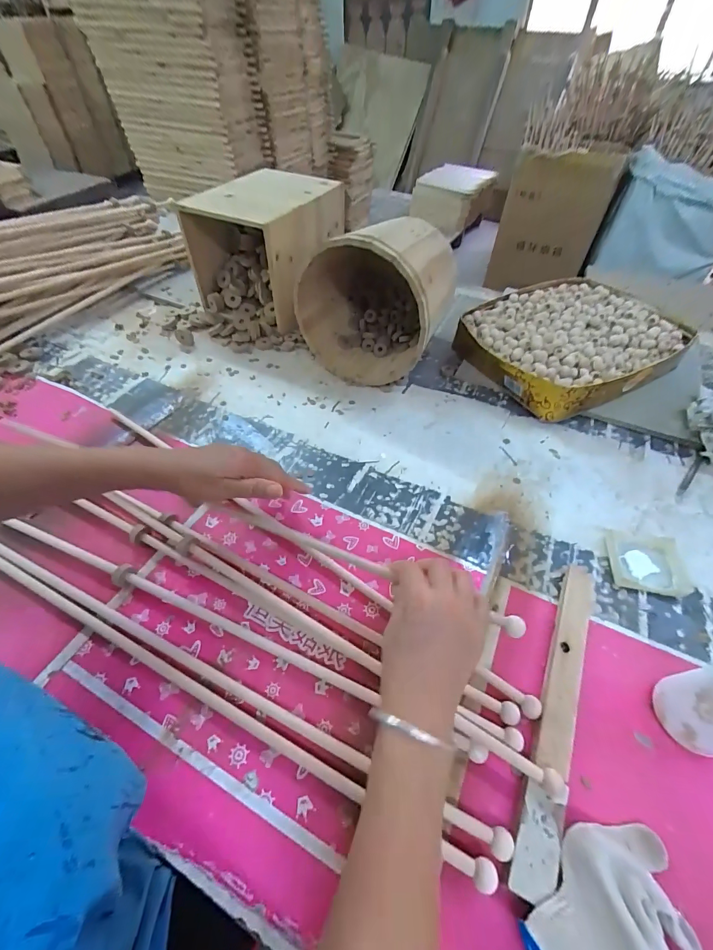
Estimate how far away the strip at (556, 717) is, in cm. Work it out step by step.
Opposite edges: (584, 567), (528, 902)
Real span: about 32.5 cm
Apparent span = sqrt((584 - 528)^2 + (902 - 567)^2) = 340 px
Focal length: about 370 px
Depth = focal length * real span / apparent span = 370 * 32.5 / 340 = 35.4 cm
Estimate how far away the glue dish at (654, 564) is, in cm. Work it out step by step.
Opposite edges: (605, 531), (691, 591)
Real span: about 12.8 cm
Apparent span = sqrt((691 - 605)^2 + (591 - 531)^2) = 105 px
Depth = focal length * real span / apparent span = 370 * 12.8 / 105 = 45.1 cm
